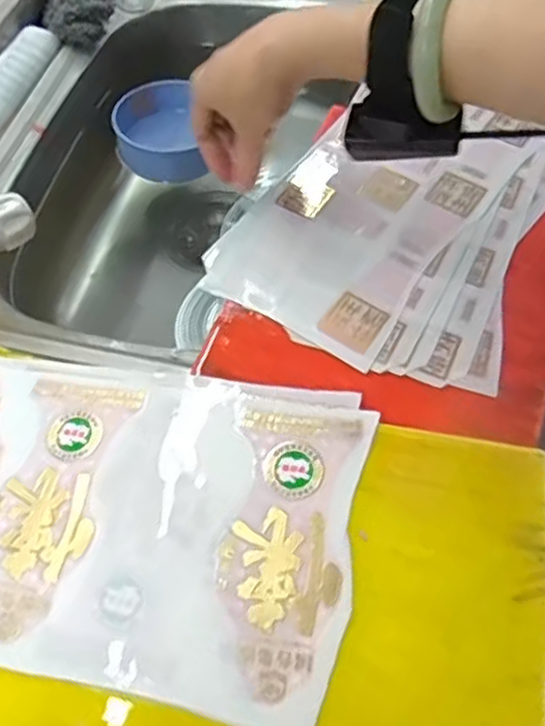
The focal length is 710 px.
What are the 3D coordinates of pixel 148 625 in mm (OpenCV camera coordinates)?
(-66, 138, 393)

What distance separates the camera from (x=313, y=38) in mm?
396

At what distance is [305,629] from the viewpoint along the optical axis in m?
0.388

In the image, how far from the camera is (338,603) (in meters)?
0.394

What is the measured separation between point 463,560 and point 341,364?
13.5 cm

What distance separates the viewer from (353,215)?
52.9 cm

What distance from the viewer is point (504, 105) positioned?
1.211 feet

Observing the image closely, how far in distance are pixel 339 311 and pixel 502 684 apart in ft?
0.764

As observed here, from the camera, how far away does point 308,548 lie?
0.408m

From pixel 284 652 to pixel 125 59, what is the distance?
2.096 ft

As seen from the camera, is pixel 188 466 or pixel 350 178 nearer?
pixel 188 466

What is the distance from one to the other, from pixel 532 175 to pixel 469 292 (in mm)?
127

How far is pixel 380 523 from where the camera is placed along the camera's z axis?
412mm

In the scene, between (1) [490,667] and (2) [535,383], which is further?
(2) [535,383]

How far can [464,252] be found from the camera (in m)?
0.509

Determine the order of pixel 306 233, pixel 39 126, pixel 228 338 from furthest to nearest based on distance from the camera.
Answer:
pixel 39 126 > pixel 306 233 > pixel 228 338

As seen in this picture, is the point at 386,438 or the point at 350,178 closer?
the point at 386,438

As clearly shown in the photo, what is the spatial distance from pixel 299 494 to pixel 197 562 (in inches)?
2.71

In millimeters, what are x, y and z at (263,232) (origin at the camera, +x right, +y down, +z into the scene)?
(-7, -98, 525)

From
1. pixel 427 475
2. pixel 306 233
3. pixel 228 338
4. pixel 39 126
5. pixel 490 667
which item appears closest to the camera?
pixel 490 667

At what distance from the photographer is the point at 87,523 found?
42.4 cm

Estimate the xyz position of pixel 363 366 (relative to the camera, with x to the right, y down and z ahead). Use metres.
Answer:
(0.058, 0.001, 0.463)

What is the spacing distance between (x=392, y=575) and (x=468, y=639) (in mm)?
47
